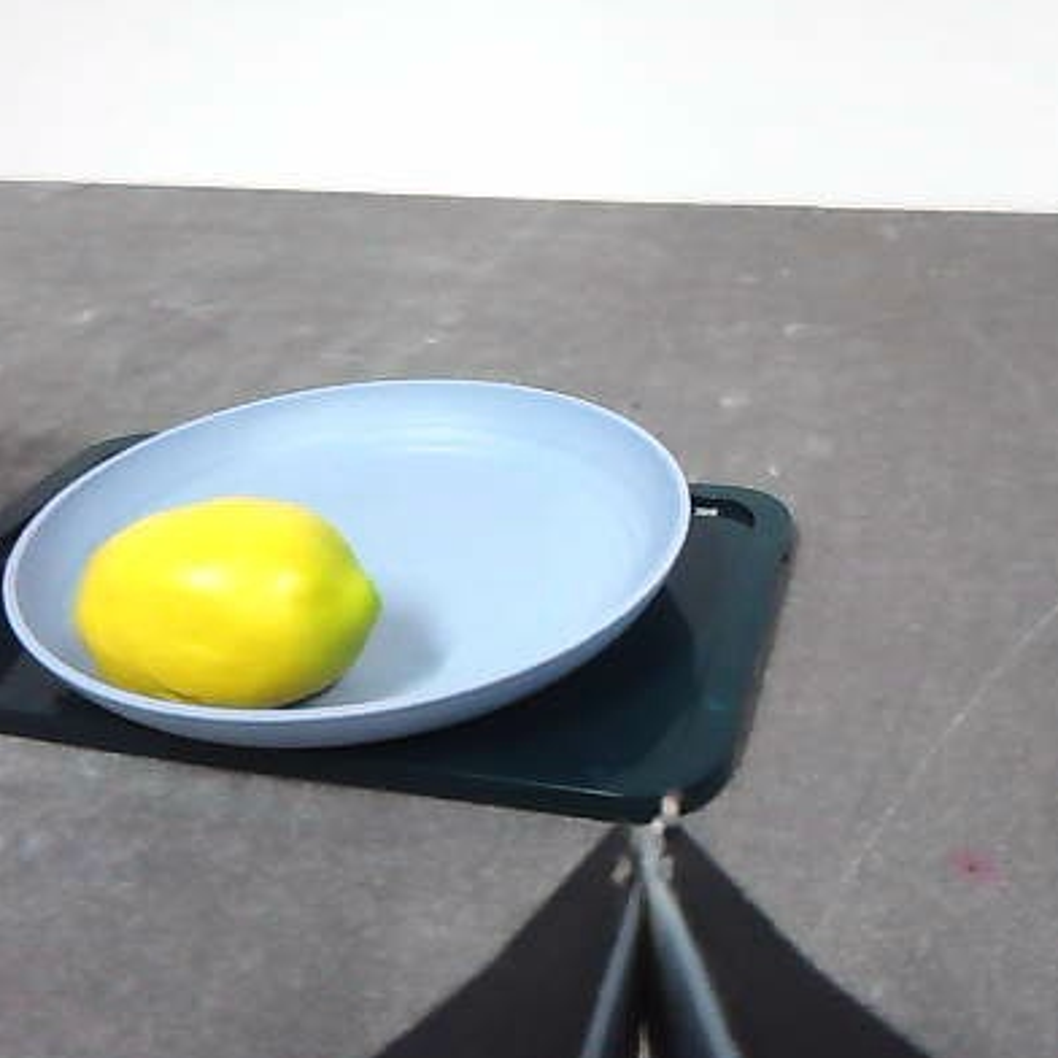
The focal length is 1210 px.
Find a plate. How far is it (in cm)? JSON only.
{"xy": [511, 516], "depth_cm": 40.5}
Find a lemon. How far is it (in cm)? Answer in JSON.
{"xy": [236, 603], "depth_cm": 29.7}
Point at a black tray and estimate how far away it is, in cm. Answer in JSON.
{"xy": [651, 719], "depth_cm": 32.7}
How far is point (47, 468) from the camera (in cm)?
46.9
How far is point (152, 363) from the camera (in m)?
0.556
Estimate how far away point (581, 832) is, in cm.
30.1
